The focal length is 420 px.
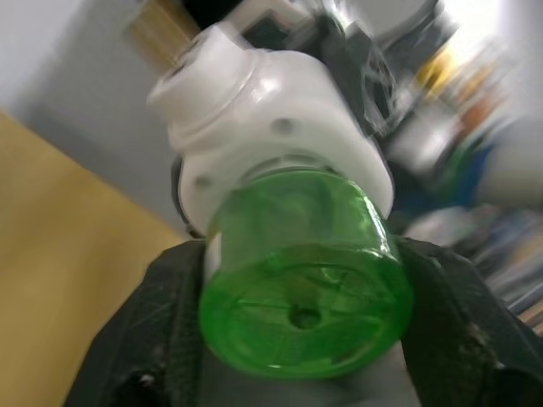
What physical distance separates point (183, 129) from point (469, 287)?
0.239 ft

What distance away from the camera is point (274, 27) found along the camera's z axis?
164 mm

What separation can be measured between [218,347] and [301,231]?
2.9 centimetres

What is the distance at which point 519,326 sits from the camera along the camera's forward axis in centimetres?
6.4

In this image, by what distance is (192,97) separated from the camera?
0.100 meters

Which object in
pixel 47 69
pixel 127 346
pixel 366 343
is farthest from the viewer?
pixel 47 69

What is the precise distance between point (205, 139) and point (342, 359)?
60 millimetres

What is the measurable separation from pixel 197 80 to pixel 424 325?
7.3cm

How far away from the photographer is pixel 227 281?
0.073m

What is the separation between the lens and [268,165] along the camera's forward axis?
0.097 meters

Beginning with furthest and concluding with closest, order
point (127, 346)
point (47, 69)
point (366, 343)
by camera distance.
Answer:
1. point (47, 69)
2. point (366, 343)
3. point (127, 346)

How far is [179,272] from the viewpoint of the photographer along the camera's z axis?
77 millimetres

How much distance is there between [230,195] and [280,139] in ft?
0.057

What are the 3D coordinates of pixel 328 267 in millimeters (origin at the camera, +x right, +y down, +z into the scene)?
(10, 11, 73)

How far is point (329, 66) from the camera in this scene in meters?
0.122

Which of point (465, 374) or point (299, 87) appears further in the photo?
point (299, 87)

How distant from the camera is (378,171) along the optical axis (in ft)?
0.356

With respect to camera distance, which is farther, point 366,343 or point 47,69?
point 47,69

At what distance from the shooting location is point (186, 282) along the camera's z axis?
74mm

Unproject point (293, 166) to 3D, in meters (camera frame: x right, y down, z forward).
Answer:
(0.005, -0.008, 0.091)

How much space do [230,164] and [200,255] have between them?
0.078ft

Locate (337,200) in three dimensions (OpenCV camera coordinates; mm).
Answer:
(13, -1, 83)

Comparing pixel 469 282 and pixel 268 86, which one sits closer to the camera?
pixel 469 282
